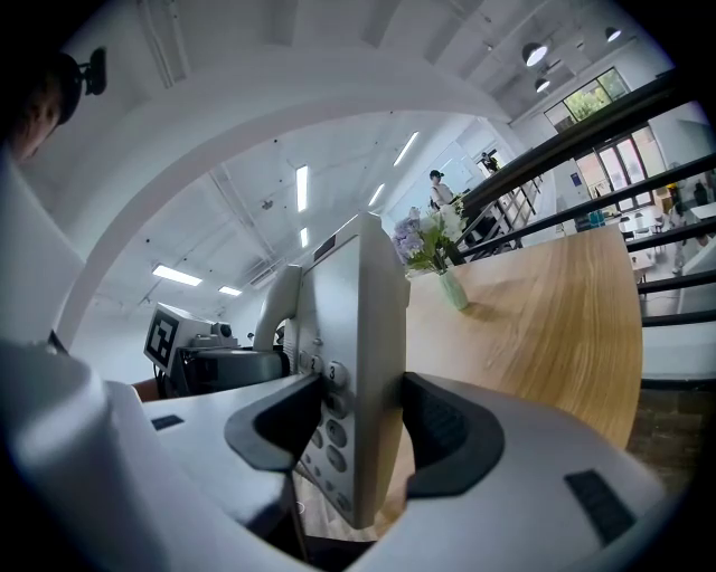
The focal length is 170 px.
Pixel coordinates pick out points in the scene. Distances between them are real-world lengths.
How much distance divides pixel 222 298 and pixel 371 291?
6.437 m

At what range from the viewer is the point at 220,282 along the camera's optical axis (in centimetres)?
404.5

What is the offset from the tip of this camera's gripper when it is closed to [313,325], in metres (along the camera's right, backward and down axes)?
(-0.024, -0.003, -0.029)

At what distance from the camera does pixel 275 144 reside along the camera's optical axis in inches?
81.81

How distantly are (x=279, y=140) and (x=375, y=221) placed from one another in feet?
10.968

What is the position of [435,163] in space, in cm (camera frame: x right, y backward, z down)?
(217.4, -401.8, -368.1)

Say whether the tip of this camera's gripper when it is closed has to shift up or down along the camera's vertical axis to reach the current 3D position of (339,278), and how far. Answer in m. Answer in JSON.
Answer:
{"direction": "up", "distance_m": 0.059}

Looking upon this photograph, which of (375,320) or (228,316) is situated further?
(228,316)

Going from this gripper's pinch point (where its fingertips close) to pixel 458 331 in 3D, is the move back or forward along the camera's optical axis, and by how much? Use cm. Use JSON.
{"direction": "forward", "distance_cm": 29.4}

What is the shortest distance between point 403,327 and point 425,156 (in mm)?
5985

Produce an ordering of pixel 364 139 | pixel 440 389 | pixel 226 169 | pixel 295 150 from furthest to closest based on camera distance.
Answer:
pixel 364 139
pixel 295 150
pixel 226 169
pixel 440 389

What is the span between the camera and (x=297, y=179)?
233.9cm

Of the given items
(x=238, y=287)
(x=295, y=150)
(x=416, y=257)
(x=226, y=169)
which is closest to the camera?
(x=416, y=257)

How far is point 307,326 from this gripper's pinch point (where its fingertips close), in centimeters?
4.2

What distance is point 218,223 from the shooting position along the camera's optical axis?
245.1 centimetres

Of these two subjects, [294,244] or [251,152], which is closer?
[251,152]

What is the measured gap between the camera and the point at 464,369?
0.944 feet

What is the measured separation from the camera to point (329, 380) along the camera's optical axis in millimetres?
90

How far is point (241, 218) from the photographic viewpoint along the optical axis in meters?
2.809

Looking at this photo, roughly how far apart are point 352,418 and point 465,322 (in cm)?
43.7

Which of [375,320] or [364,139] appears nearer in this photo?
[375,320]

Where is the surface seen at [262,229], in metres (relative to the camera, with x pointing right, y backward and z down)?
(-2.474, -3.764, -1.514)

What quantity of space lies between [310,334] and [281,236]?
17.395 ft

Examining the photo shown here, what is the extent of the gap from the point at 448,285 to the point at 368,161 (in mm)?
4945

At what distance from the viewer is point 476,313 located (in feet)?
1.322

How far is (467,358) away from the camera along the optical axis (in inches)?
12.09

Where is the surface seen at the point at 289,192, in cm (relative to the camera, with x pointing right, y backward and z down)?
(-161.1, -332.6, -218.4)
